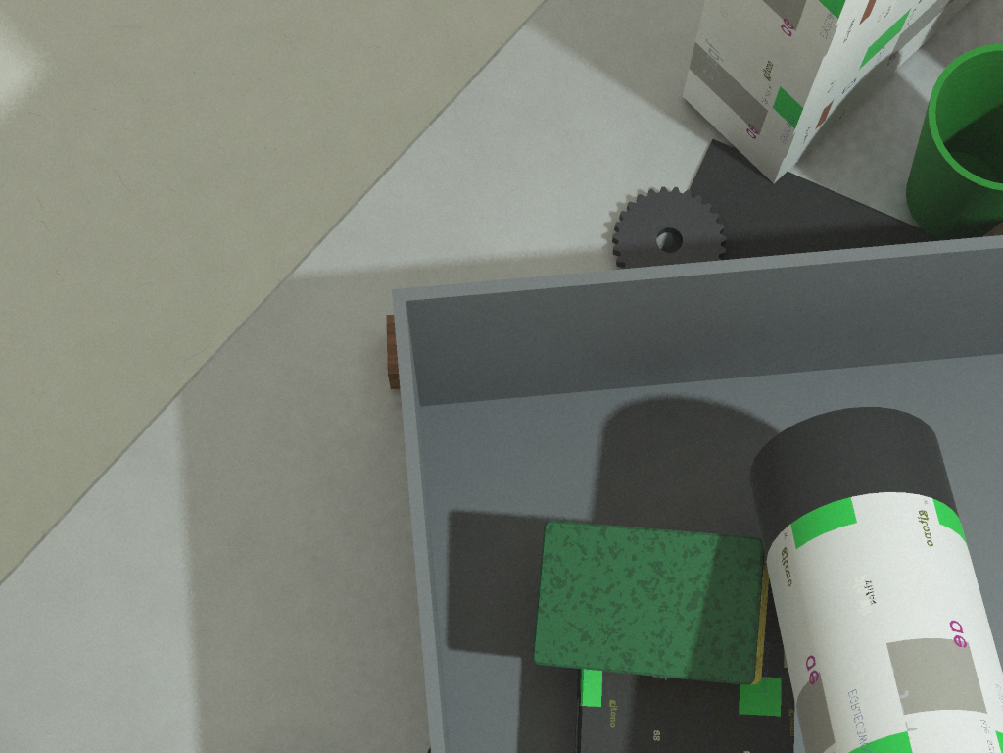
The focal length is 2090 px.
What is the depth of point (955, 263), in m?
0.793
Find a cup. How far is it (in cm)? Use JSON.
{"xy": [970, 141], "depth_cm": 95.2}
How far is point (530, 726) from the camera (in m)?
0.899
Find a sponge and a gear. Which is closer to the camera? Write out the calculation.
Sponge: at (651, 602), depth ≈ 83.4 cm
Gear: at (664, 220), depth ≈ 95.0 cm
Depths: 83.4 < 95.0
Closer: sponge
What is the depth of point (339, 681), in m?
0.907
